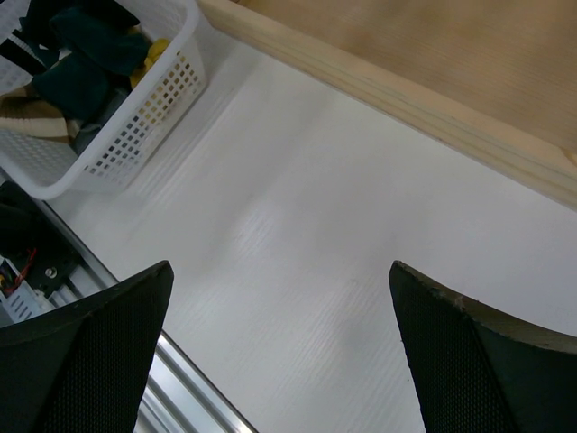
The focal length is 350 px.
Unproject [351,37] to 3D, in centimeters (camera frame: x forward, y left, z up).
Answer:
(41.6, -7.4, 21.6)

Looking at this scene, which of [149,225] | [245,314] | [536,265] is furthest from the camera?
[149,225]

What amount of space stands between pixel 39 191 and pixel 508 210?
45.0 centimetres

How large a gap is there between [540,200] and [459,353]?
293 mm

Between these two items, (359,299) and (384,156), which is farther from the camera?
(384,156)

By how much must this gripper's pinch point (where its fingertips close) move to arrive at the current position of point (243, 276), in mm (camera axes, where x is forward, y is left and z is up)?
(227, 44, -40)

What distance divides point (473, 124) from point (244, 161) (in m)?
0.24

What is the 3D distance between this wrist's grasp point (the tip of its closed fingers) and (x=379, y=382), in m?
0.22

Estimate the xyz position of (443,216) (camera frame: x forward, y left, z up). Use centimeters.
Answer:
(33.4, -14.7, 0.2)

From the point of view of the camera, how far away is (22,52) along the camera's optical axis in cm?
51.2

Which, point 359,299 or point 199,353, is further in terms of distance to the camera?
point 199,353

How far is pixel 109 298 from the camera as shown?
10.0 centimetres

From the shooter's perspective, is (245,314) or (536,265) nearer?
(536,265)

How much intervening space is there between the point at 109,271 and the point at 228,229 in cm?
16.2

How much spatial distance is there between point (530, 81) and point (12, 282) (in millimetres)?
649

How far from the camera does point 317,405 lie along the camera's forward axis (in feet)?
1.05

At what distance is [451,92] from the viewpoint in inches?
14.27

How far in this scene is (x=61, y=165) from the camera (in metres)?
0.44

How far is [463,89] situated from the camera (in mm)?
359

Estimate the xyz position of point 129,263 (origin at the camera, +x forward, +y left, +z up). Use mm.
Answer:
(422, 191, -53)

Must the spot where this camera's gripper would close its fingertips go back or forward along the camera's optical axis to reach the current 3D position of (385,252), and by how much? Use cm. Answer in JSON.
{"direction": "forward", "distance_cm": 19.2}

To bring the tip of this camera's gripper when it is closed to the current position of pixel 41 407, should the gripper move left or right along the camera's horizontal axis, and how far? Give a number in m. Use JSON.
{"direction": "left", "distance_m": 0.045}

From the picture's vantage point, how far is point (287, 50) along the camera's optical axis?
1.325 feet

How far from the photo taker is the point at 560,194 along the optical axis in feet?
0.97

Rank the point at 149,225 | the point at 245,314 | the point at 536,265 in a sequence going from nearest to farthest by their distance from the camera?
the point at 536,265, the point at 245,314, the point at 149,225

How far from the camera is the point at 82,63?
446 millimetres

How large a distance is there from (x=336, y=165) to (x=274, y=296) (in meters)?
0.15
